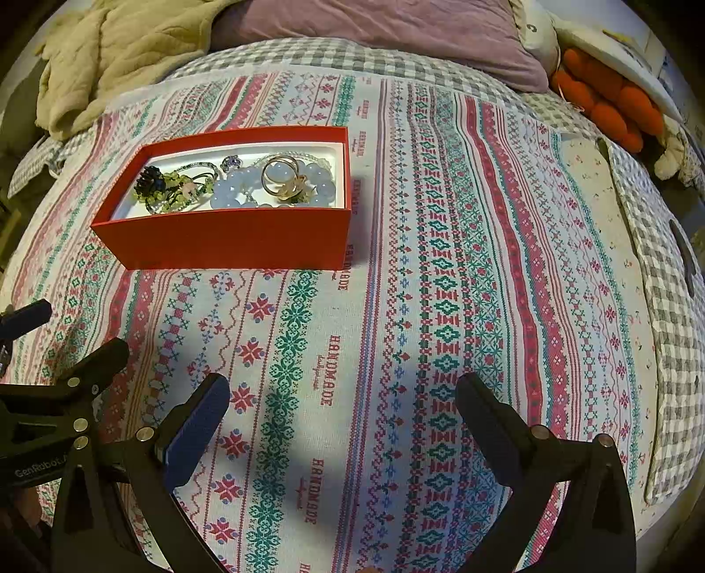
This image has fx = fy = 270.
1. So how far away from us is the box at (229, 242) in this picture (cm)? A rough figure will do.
16
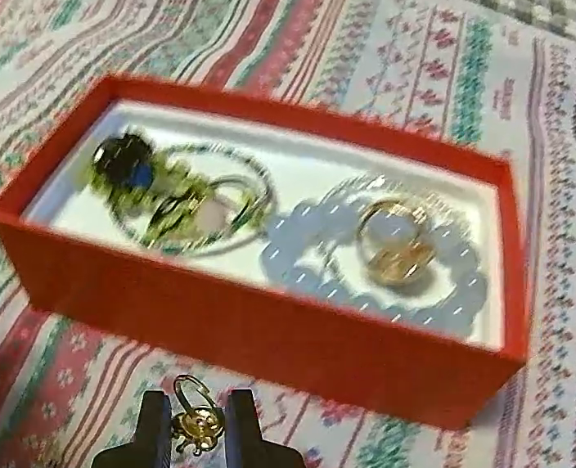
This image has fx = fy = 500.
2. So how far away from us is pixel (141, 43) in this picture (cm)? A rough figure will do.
35
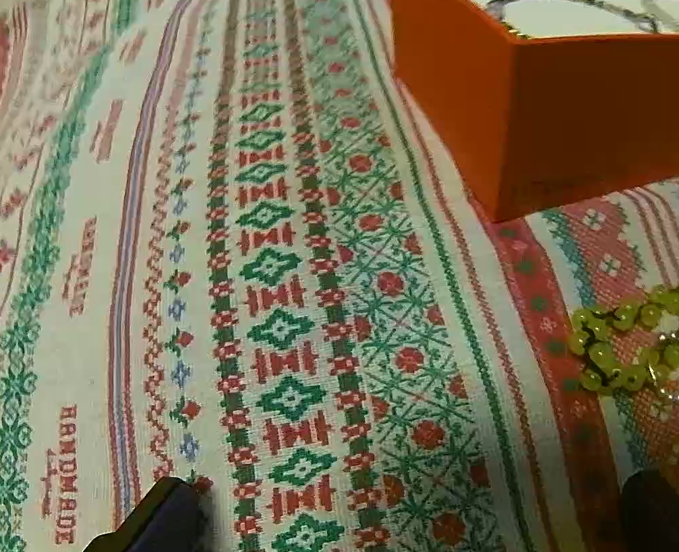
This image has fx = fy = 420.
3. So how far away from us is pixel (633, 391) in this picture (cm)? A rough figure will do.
11
